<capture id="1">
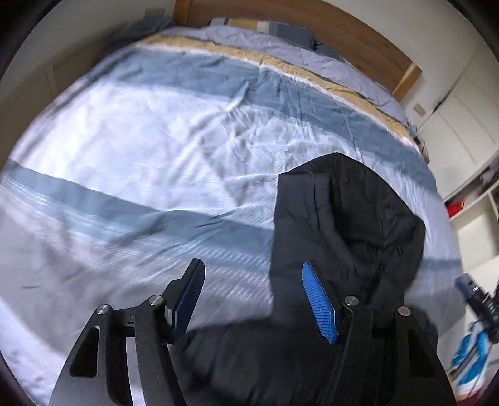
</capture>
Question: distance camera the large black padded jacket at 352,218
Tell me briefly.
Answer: That's 25.1 centimeters.

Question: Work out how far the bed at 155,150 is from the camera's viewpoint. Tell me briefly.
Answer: Roughly 28.6 centimeters from the viewpoint.

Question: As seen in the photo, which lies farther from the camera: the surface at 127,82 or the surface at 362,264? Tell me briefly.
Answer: The surface at 127,82 is further away.

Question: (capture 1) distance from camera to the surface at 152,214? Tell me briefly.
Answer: Its depth is about 23.7 centimeters.

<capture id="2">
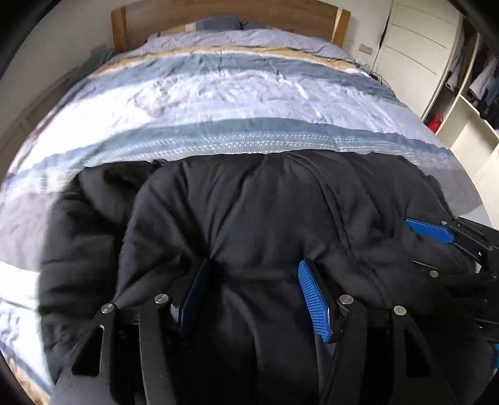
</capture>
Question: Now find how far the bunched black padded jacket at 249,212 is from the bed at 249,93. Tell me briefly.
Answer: Roughly 37.3 centimeters.

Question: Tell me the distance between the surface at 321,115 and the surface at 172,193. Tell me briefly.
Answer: ~37.3 centimeters

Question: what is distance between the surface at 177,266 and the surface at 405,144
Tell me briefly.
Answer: They're about 54.4 centimeters apart.

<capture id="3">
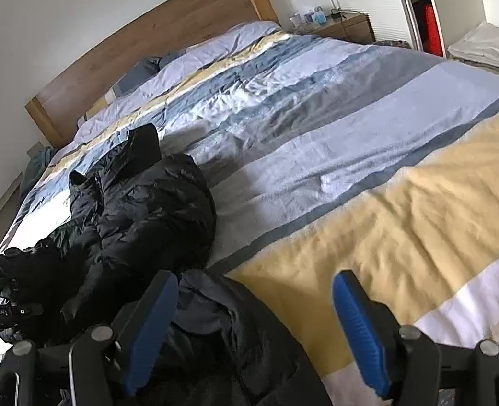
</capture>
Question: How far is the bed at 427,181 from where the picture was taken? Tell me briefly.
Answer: The depth is 32.5 centimeters.

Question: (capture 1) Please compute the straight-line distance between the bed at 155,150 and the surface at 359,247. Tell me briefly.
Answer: Best guess: 35.6 centimeters.

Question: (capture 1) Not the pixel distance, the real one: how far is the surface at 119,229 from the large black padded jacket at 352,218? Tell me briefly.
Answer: 32.5 centimeters or so.

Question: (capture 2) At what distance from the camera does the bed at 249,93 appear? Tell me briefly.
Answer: 38.1 centimeters or so.

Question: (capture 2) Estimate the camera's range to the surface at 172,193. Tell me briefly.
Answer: It's roughly 12.3 centimeters from the lens.

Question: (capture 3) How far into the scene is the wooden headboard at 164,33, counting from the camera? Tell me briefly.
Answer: Approximately 167.1 centimeters.

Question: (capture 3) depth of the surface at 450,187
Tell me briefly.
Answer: Maybe 29.9 centimeters.

